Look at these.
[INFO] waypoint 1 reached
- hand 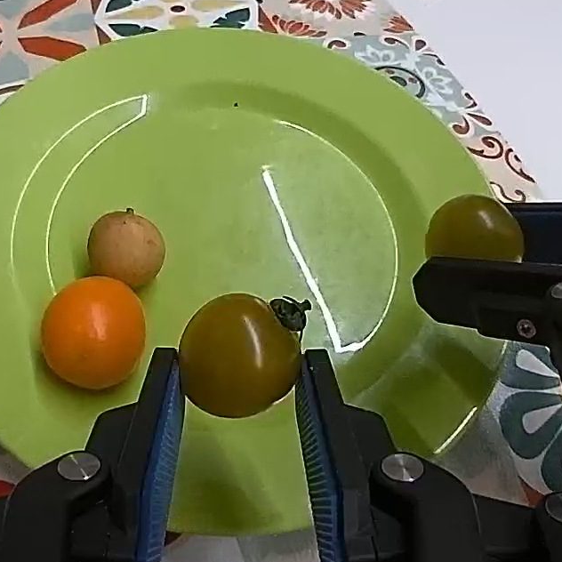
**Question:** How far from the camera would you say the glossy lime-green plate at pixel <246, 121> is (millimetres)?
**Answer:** 241

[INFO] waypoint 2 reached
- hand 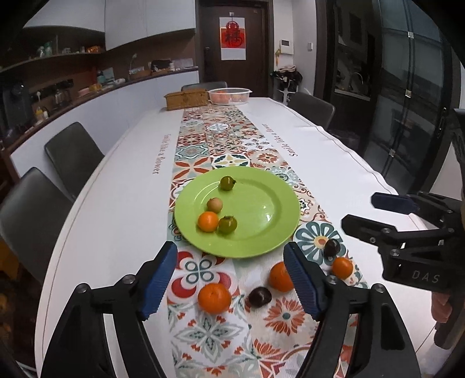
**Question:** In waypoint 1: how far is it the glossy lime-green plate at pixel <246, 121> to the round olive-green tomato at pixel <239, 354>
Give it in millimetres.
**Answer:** 151

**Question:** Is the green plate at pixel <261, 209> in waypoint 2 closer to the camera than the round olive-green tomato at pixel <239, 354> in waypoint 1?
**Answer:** No.

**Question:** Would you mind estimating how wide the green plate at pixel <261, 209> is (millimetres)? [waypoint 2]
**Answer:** 214

